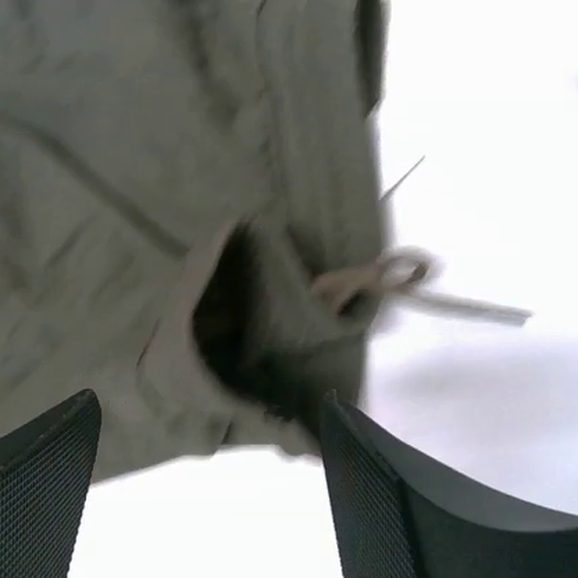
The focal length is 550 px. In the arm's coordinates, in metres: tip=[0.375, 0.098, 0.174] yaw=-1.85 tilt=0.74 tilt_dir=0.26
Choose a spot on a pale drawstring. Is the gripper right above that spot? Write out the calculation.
Pale drawstring: pixel (398, 278)
Spot straight below the gripper: (339, 307)
Error right in the image ~ 0.025 m
Error up in the image ~ 0.013 m
Image right, in the arm's axes = (cos(yaw), sin(yaw)) = (cos(-1.85), sin(-1.85)) = (-0.276, -0.961)
Image up, in the arm's axes = (-sin(yaw), cos(yaw)) = (0.961, -0.276)
Move = error right * image right + error up * image up = 0.025 * (-0.276, -0.961) + 0.013 * (0.961, -0.276) = (0.006, -0.028) m
Target = tip + move = (0.375, 0.098) + (0.006, -0.028) = (0.381, 0.070) m
Length of the move = sqrt(0.006**2 + (-0.028)**2) = 0.029 m
Lined up (within 0.02 m)? 0.029 >= 0.02, so no
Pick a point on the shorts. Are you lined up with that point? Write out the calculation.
Shorts: pixel (64, 249)
Spot straight below the gripper: (339, 307)
Error right in the image ~ -0.185 m
Error up in the image ~ 0.019 m
Image right, in the arm's axes = (cos(yaw), sin(yaw)) = (cos(-1.85), sin(-1.85)) = (-0.276, -0.961)
Image up, in the arm's axes = (-sin(yaw), cos(yaw)) = (0.961, -0.276)
Move = error right * image right + error up * image up = -0.185 * (-0.276, -0.961) + 0.019 * (0.961, -0.276) = (0.069, 0.173) m
Target = tip + move = (0.375, 0.098) + (0.069, 0.173) = (0.444, 0.271) m
Length of the move = sqrt(0.069**2 + 0.173**2) = 0.186 m
Lined up (within 0.02 m)? 0.186 >= 0.02, so no
